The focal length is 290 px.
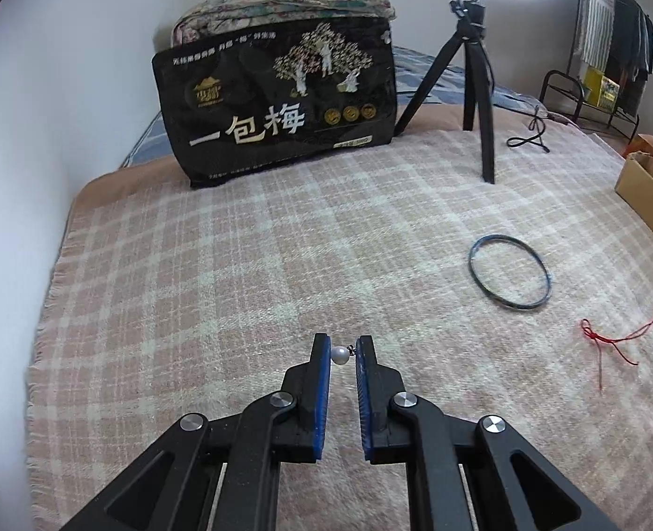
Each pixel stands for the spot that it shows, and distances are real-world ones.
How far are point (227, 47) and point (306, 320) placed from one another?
24.1cm

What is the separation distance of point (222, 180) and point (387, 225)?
17.0 cm

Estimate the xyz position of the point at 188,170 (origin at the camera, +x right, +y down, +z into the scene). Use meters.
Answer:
(-0.137, -0.094, 0.254)

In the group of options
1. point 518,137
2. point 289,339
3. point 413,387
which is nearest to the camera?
point 413,387

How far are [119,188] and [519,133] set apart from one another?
566mm

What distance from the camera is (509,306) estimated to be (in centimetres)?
16.1

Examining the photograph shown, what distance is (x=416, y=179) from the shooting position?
0.839ft

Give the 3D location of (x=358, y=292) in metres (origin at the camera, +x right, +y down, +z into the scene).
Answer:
(0.020, 0.017, 0.175)

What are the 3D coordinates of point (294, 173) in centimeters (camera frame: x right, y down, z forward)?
(-3.2, -8.9, 26.9)

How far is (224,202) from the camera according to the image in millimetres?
245

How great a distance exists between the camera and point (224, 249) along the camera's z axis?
0.676 feet

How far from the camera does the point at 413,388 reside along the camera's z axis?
133mm

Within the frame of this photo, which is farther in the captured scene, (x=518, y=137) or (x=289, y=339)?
(x=518, y=137)

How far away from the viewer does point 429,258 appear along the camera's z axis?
19.1 centimetres

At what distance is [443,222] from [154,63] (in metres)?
0.289

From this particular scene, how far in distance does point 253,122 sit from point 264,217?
0.321ft

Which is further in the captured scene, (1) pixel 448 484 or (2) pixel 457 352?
(2) pixel 457 352

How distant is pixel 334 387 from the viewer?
5.40 inches

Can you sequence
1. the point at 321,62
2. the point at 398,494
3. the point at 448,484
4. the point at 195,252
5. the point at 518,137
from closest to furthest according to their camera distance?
the point at 448,484, the point at 398,494, the point at 195,252, the point at 321,62, the point at 518,137

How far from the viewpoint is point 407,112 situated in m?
0.313

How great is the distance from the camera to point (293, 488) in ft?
0.339

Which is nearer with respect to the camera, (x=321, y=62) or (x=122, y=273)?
(x=122, y=273)

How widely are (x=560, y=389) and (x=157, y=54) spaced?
0.393 meters
